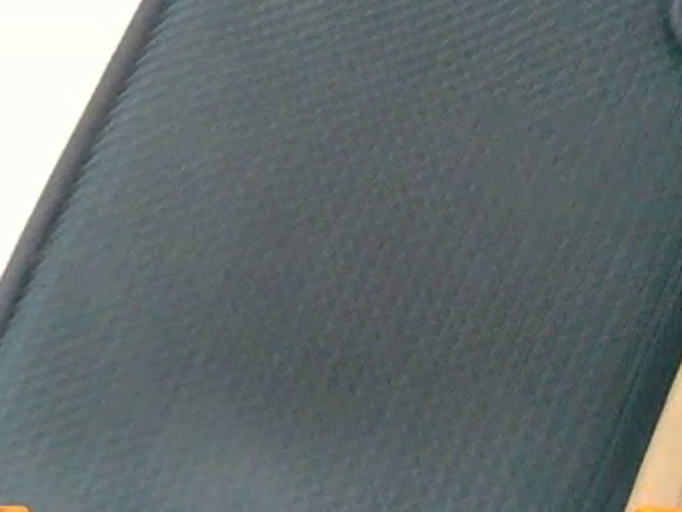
**Question:** How much distance separates the camera from the point at (81, 258)?
A) 131 millimeters
B) 61 millimeters
C) 282 millimeters
D) 604 millimeters
**Answer:** A) 131 millimeters

**Question:** What is the depth value of the point at (332, 229)?
A) 128 millimeters
B) 67 millimeters
C) 244 millimeters
**Answer:** A) 128 millimeters

**Question:** How far away from the viewer does the point at (276, 136) sit?
A) 131 millimeters
B) 606 millimeters
C) 282 millimeters
D) 1303 millimeters
**Answer:** A) 131 millimeters

**Question:** From the camera, how far is the point at (304, 237)?
A) 209 millimeters
B) 128 millimeters
**Answer:** B) 128 millimeters

**Question:** Distance of the point at (525, 11) from the lens?
A) 128 millimeters
B) 279 millimeters
**Answer:** A) 128 millimeters

**Question:** What's the distance to the point at (256, 292) from the camera position?
A) 227 millimeters
B) 39 millimeters
C) 127 millimeters
D) 71 millimeters
**Answer:** C) 127 millimeters

**Question:** need distance the point at (256, 292) to the point at (203, 345)
**Answer:** 12 millimeters

